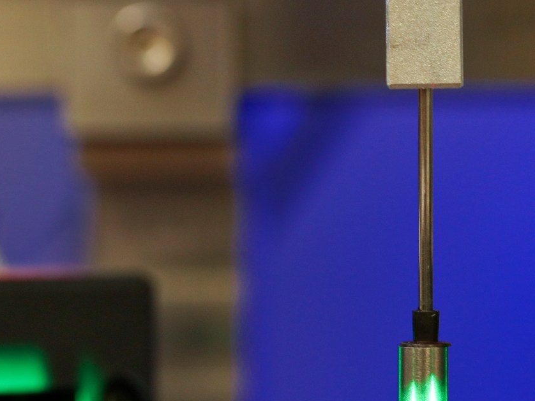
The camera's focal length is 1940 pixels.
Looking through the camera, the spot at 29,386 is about 31.9 cm away.
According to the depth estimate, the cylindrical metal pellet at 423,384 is 24.1 cm from the camera.
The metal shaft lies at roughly 25.0 cm from the camera.
